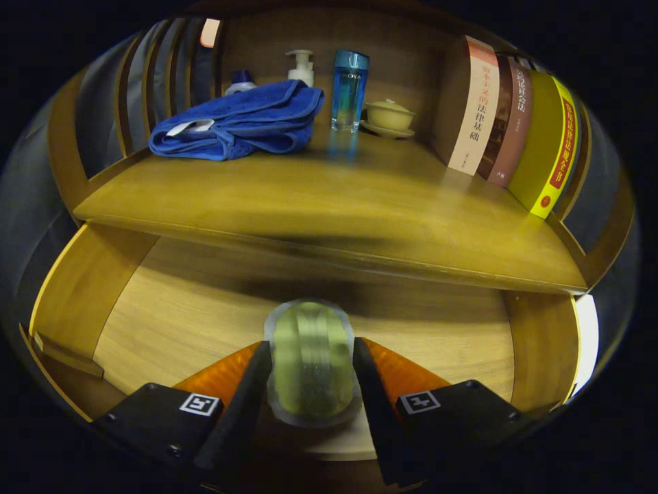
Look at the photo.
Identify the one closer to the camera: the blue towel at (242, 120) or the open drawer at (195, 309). blue towel
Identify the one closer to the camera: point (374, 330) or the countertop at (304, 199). countertop at (304, 199)
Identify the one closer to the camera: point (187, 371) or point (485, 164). point (187, 371)
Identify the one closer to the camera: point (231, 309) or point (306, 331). point (306, 331)
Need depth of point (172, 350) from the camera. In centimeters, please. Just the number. 15.7
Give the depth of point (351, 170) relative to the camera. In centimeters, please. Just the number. 19.1
